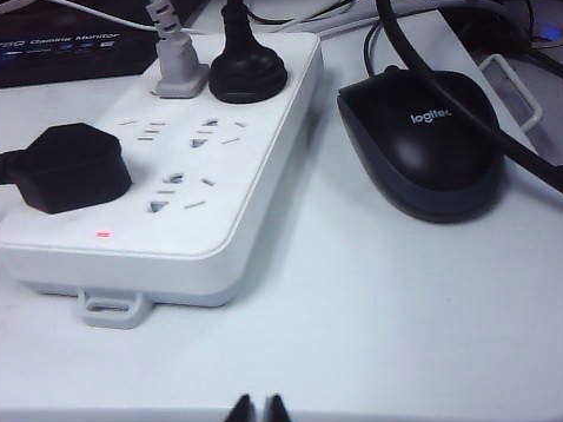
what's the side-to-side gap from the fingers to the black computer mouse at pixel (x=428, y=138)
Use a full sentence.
To be in line with the black computer mouse at pixel (x=428, y=138), the fingertips should slide 5.4 cm to the right.
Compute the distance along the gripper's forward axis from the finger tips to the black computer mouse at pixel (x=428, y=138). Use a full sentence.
Only counting the approach direction, the black computer mouse at pixel (x=428, y=138) is forward of the fingertip plane by 13.3 cm.
